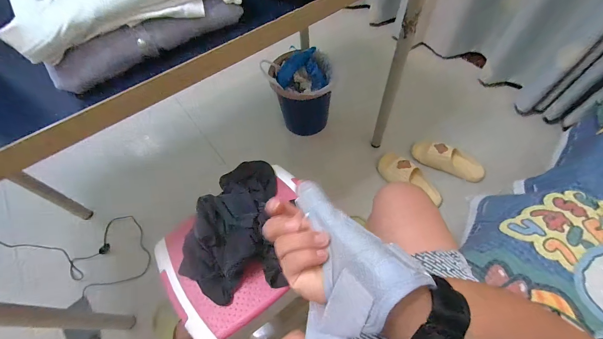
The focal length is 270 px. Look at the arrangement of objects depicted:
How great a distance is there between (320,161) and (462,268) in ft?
3.432

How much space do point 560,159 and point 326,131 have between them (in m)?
0.896

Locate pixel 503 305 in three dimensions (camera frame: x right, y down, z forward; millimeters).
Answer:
(197, 133, 260)

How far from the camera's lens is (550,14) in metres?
0.988

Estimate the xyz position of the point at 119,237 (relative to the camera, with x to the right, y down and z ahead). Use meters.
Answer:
(-0.693, 0.261, 1.019)

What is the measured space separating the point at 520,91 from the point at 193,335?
4.963 feet

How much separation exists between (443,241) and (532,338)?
0.223 metres

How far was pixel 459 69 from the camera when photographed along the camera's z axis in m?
1.395

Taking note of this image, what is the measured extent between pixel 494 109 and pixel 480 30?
38.0 cm

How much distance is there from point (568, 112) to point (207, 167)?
5.005 ft

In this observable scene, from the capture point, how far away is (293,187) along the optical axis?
0.555 metres

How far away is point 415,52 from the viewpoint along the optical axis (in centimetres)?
149.4

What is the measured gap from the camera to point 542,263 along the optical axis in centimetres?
46.8

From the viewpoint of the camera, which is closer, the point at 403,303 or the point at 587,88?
the point at 403,303

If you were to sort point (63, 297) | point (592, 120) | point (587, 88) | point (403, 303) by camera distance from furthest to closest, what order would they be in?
point (63, 297) → point (587, 88) → point (592, 120) → point (403, 303)

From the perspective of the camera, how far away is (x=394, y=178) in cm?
101.8

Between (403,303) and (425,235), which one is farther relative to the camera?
(425,235)

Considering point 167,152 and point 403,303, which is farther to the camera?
point 167,152

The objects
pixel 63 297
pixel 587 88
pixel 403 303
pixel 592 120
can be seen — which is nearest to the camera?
pixel 403 303

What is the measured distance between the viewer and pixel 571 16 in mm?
929

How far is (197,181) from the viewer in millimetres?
1275

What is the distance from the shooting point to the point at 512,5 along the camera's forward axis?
1.094m

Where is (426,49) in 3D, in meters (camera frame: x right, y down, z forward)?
(0.678, -0.654, 1.449)
